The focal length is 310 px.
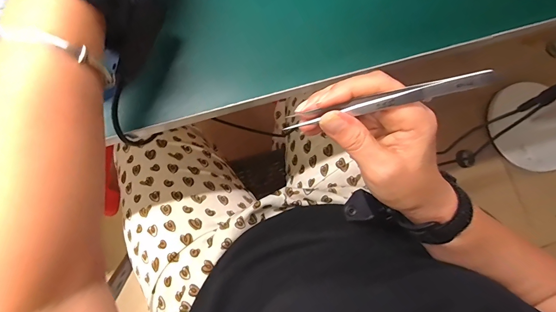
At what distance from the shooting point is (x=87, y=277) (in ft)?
0.549

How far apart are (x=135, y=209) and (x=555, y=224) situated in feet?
4.627

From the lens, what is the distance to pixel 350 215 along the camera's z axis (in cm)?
33.0

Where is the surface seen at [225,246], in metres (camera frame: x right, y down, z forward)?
(-0.076, 0.126, 0.441)

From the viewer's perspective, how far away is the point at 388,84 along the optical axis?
221mm

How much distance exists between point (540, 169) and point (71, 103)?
134.9cm

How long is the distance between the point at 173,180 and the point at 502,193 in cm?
109.5

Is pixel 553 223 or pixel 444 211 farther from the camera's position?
pixel 553 223

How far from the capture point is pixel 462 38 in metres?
0.367

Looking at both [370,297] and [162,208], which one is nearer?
[370,297]

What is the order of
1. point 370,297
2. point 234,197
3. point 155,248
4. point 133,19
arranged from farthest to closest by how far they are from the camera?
point 234,197 → point 155,248 → point 370,297 → point 133,19

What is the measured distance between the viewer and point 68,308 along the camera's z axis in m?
0.146

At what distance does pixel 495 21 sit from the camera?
0.355 meters

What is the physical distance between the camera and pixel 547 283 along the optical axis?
1.024 ft

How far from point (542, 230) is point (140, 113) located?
1.479 m

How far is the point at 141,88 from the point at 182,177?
24.6cm

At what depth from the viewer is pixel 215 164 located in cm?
53.0

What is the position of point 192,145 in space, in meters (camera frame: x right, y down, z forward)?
(-0.150, -0.018, 0.532)

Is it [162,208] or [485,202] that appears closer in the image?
[162,208]

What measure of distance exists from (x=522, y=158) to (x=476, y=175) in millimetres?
139

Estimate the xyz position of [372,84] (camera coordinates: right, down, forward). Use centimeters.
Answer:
(6.3, -4.9, 22.2)

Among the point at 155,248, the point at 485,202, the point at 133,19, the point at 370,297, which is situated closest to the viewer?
the point at 133,19

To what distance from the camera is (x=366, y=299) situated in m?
0.261
